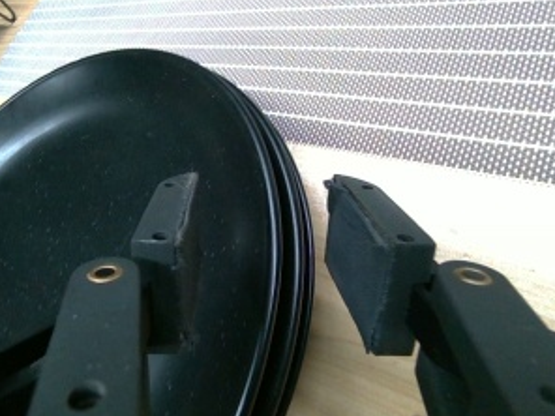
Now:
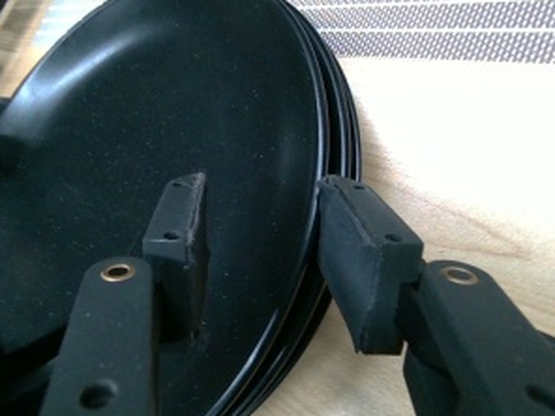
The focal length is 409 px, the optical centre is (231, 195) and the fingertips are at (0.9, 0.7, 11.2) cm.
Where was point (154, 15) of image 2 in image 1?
[108, 88]
